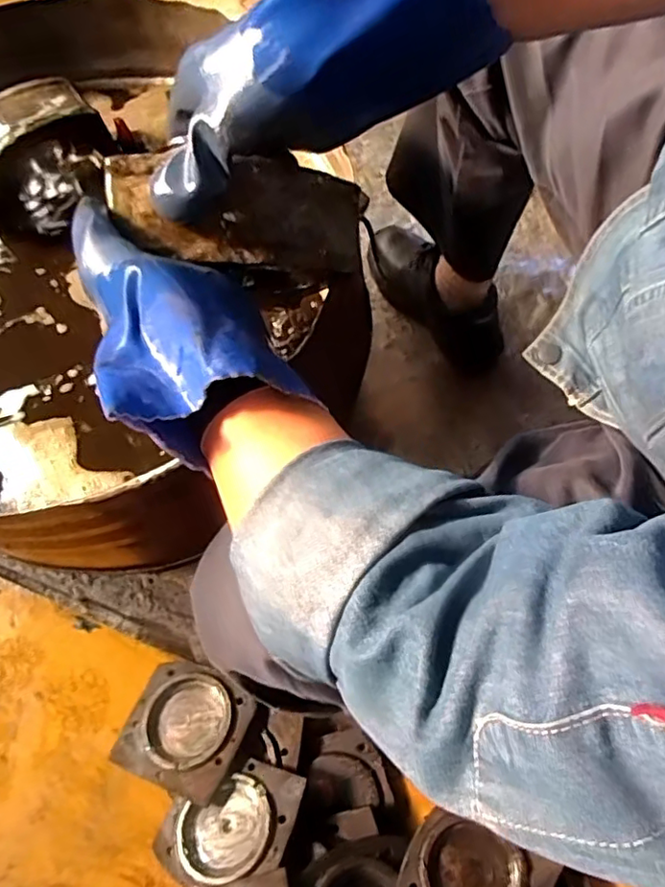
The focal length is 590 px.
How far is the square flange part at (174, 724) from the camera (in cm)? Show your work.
Edges: (219, 673), (159, 787)
Actual size ≈ 16.6 cm
Size in the image = √((219 − 159)² + (787 − 673)²) = 129 px
Distance from the camera = focal length × actual size / size in the image = 590 × 16.6 / 129 = 75.9 cm
